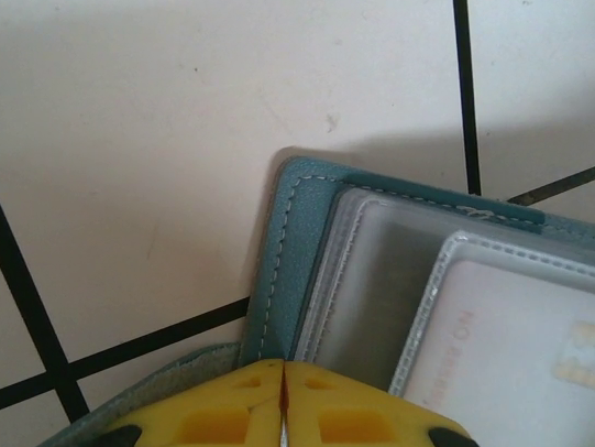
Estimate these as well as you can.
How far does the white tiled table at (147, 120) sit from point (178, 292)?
3.3 cm

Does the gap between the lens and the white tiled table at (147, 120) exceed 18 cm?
no

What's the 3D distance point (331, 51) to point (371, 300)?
5.1 cm

